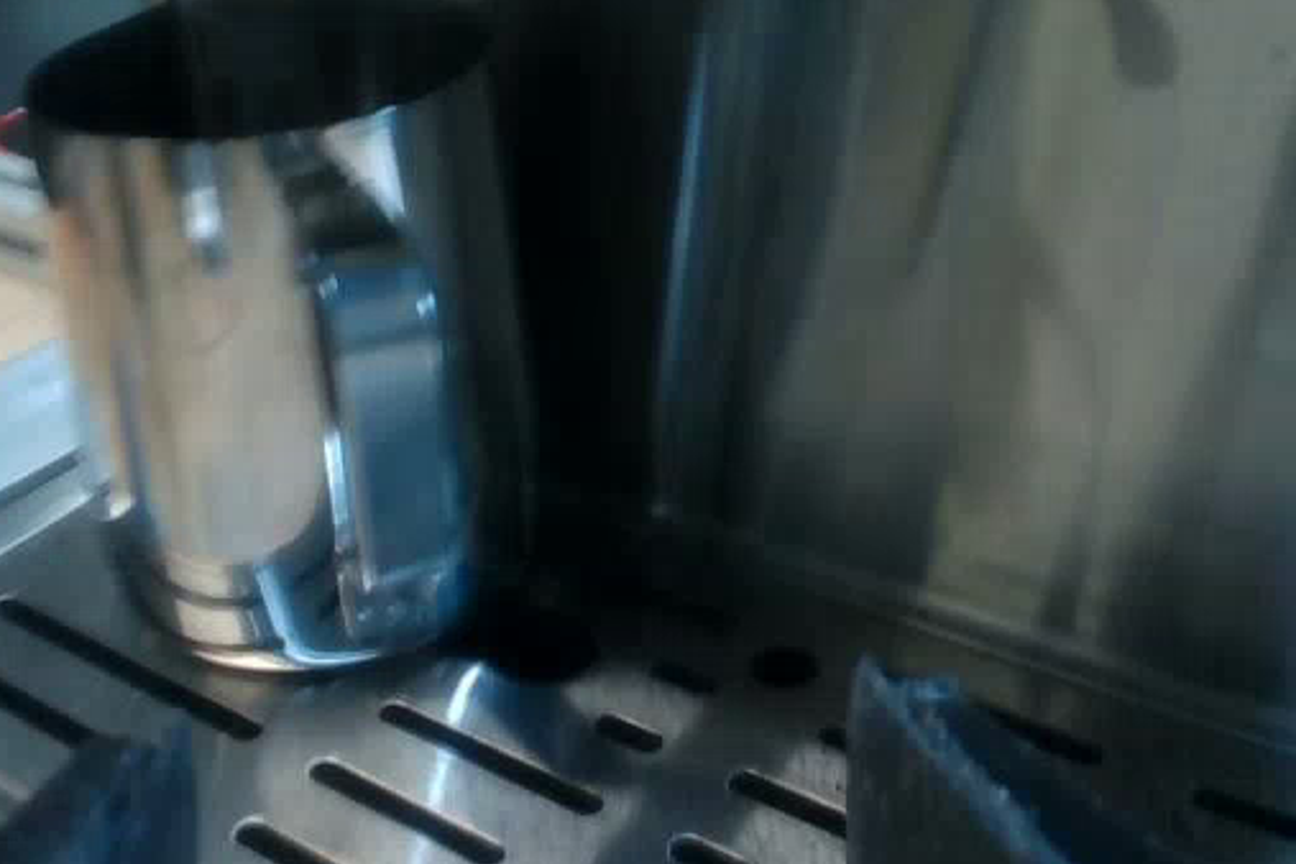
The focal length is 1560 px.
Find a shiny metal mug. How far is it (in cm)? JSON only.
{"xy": [282, 251], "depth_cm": 22.4}
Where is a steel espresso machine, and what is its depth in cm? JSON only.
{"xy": [612, 578], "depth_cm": 27.9}
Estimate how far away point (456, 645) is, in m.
0.263
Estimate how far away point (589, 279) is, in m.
0.284
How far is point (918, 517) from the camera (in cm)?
26.8
